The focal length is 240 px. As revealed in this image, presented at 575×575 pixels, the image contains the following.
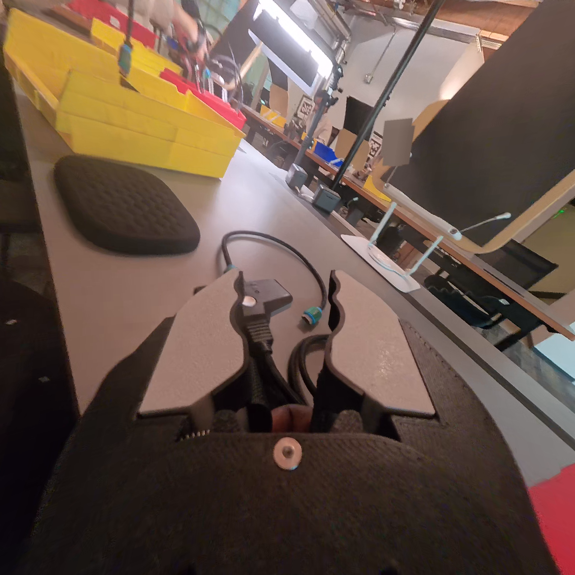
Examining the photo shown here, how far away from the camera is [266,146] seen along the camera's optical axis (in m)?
3.107

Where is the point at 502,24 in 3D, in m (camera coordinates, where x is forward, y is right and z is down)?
(3.371, 3.011, -3.681)

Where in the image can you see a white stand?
[392, 264]

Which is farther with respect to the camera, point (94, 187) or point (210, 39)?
point (210, 39)

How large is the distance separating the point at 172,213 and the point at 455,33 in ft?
18.607

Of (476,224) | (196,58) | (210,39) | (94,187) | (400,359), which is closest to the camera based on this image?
(400,359)

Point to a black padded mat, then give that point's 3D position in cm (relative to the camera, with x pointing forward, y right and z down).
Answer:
[124,205], at (27.2, -18.3, -9.2)

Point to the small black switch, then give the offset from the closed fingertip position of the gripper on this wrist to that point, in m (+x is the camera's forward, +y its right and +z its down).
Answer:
[267,292], offset (0.091, -0.019, 0.013)

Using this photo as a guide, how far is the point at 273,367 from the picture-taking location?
18.5cm

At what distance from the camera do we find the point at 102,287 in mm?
206

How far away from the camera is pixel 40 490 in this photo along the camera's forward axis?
0.436 feet

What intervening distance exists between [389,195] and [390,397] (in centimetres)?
62.9

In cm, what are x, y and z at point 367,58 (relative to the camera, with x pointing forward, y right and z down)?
(465.9, 155.3, -441.6)

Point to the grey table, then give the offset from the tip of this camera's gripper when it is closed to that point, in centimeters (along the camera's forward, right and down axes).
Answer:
[124, 295], offset (6.6, -14.2, 1.5)

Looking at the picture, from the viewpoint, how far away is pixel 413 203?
556 millimetres

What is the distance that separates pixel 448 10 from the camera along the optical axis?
3638mm

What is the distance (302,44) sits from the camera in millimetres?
731

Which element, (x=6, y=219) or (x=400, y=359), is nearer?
(x=400, y=359)

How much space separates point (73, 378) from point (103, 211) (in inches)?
6.93

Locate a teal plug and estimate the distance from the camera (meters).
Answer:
[312, 312], 0.301 meters

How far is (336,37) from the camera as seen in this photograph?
4.850 metres

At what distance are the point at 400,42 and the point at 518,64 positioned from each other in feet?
18.516
